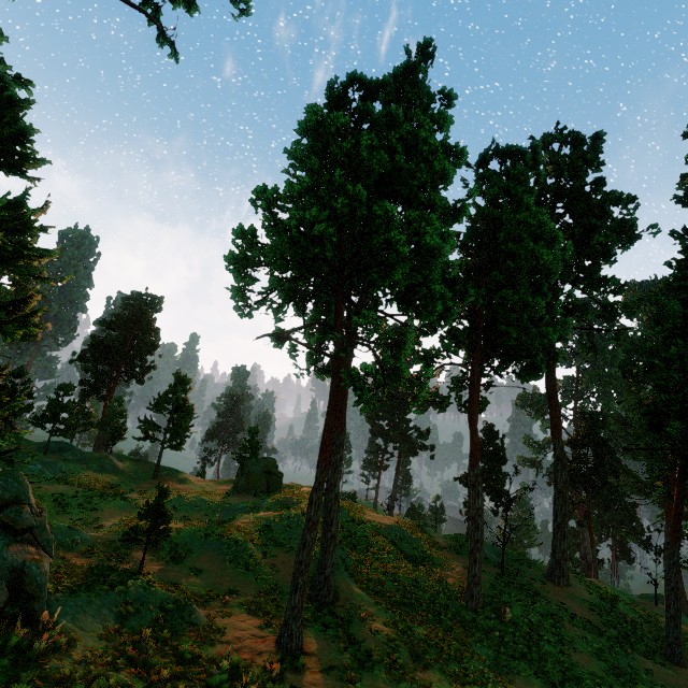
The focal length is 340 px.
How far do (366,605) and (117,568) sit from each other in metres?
11.0

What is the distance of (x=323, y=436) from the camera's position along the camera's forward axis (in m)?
13.4

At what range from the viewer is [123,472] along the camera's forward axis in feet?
113

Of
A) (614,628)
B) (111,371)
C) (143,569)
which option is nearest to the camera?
(143,569)

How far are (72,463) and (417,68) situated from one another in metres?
41.4

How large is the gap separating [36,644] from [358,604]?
12335 millimetres

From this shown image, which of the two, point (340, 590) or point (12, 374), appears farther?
point (12, 374)

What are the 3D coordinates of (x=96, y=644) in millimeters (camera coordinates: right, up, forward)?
(-6562, -7956, 9109)

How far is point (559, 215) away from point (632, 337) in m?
50.7

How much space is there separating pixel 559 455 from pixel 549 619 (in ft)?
38.7

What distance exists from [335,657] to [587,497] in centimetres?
4954

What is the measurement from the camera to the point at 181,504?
96.9 ft

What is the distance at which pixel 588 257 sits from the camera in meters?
33.0

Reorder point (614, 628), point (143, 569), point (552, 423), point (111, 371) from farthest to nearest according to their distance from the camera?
1. point (111, 371)
2. point (552, 423)
3. point (614, 628)
4. point (143, 569)

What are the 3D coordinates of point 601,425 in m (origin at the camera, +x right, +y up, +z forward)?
(36.86, -11.62, 49.25)

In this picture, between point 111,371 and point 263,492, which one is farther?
point 111,371

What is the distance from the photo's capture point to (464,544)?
88.9ft

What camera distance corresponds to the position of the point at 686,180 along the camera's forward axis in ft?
95.7

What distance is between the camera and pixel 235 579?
53.0 ft

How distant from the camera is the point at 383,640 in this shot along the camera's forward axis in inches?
522

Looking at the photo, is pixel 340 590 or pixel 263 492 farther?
pixel 263 492

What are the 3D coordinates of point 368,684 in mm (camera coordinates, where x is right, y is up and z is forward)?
(763, -10733, 10852)

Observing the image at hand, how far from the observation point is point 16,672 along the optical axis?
6836mm
